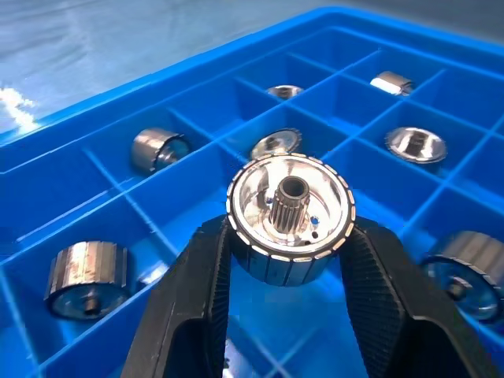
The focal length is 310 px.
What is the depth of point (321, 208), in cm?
9.1
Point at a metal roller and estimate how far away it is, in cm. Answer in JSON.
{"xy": [291, 206], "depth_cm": 8.2}
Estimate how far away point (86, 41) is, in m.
0.388
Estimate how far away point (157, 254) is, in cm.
15.6
